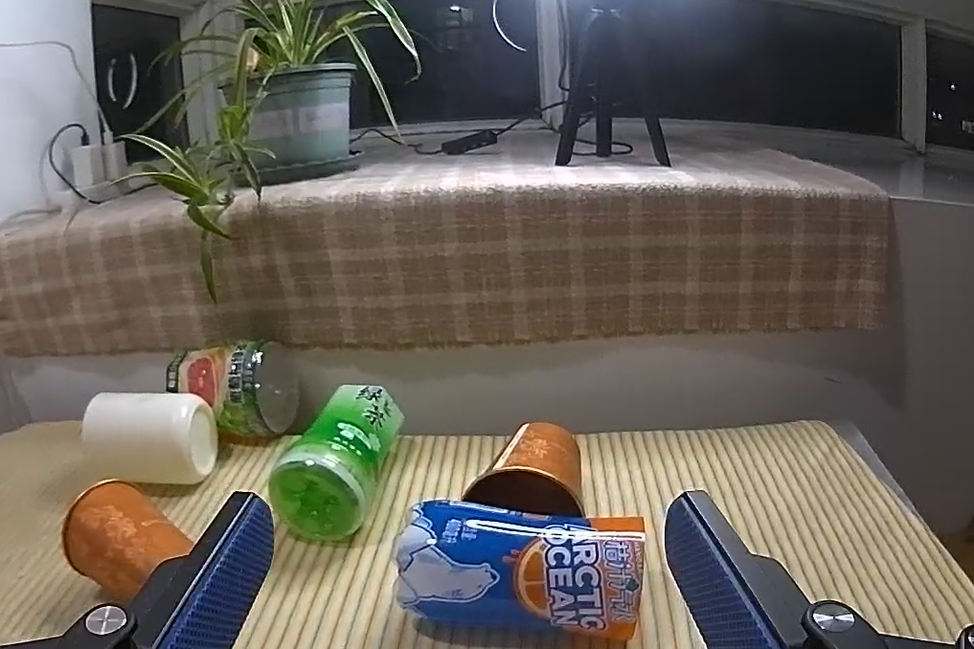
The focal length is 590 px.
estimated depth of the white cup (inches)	15.3
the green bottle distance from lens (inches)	13.3
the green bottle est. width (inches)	2.2
